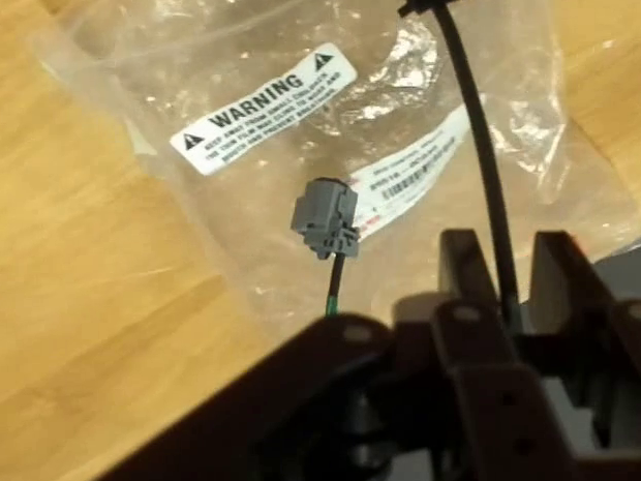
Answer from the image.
Depth-wise, the spot at [115, 361] or the bag at [234, 19]: which comes first?
=> It looks like the bag at [234, 19] is nearer.
For this image, determine the depth of the spot at [299, 197]. Measure in m.
=> Close to 0.408 m.
camera to the grey connector at [327, 216] distance pls
Measure in m.
=> The grey connector at [327, 216] sits about 0.392 m away.
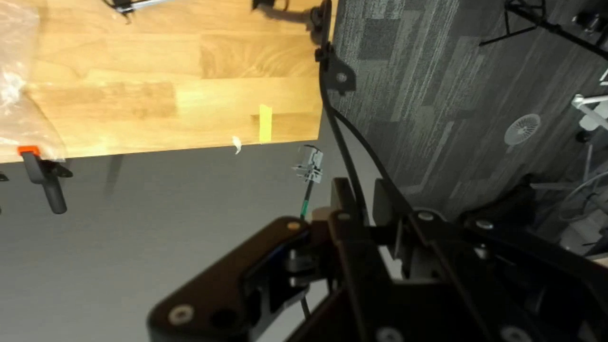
Depth-wise, the spot at [546, 93] or the spot at [457, 17]: which comes first?
=> It looks like the spot at [457, 17] is nearer.
For this image, determine the depth of the spot at [139, 159]. Measure in m.
=> Close to 1.015 m.
camera to the spot at [591, 222] distance pls
Measure in m.
=> The spot at [591, 222] sits about 2.808 m away.
